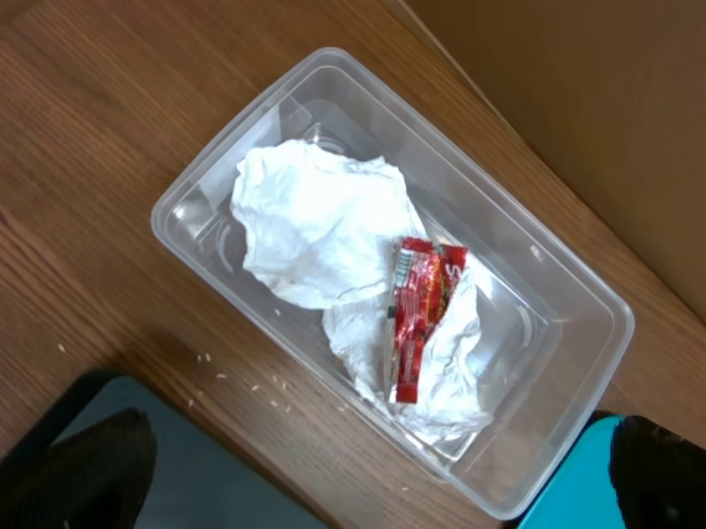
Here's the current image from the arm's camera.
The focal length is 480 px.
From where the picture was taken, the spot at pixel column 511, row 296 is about 44.4 cm away.
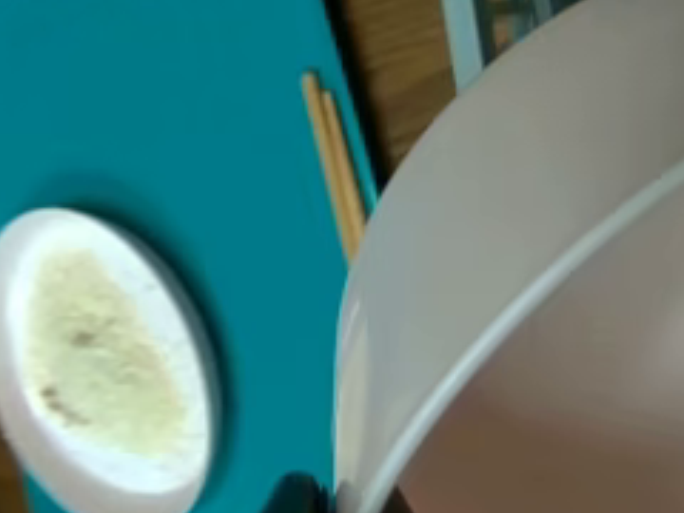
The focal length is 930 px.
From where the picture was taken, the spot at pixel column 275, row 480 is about 47.4 cm away.
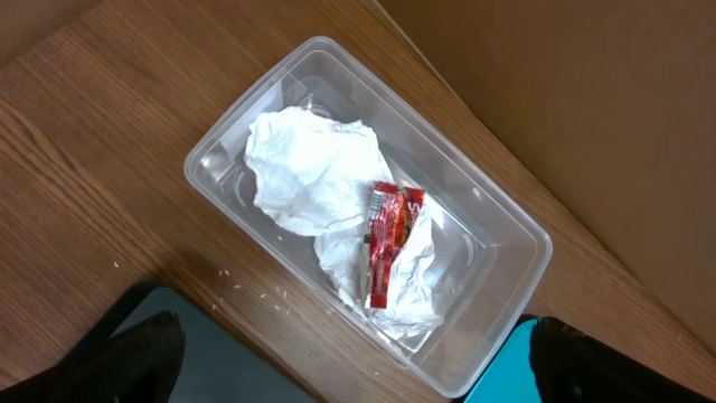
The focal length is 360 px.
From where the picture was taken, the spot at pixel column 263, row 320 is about 38.6 cm away.
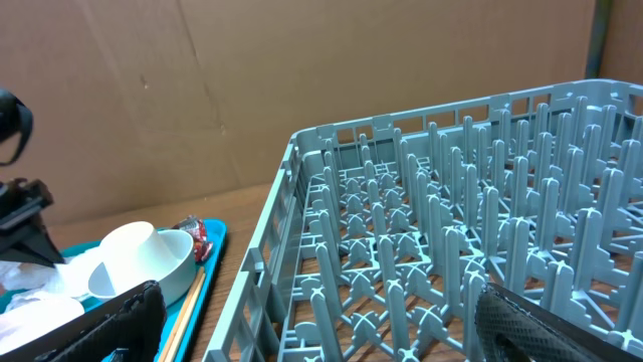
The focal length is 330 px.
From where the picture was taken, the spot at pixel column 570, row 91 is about 49.9 cm away.
